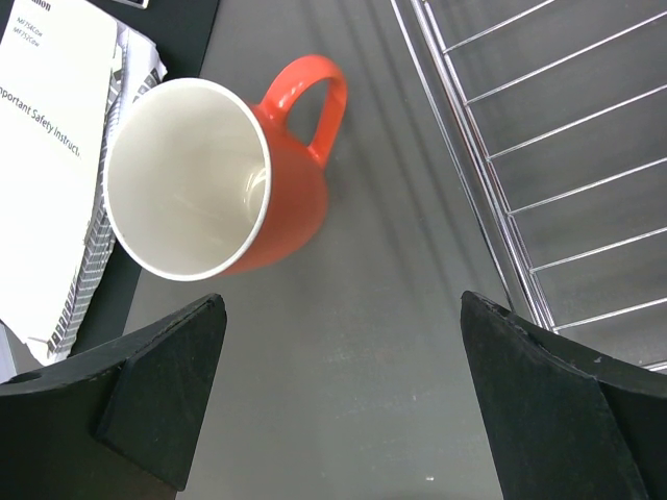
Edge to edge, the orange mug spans 7.6cm.
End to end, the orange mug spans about 11.4cm.
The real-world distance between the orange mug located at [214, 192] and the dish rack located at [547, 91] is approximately 19.3cm.
